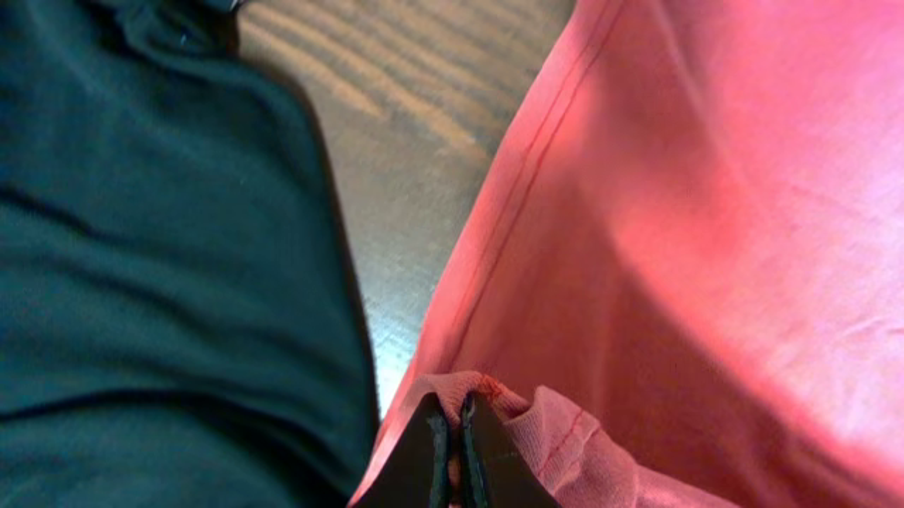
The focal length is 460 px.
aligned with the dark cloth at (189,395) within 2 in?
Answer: nope
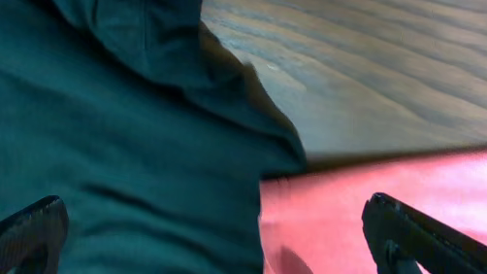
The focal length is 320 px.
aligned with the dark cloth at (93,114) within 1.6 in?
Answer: nope
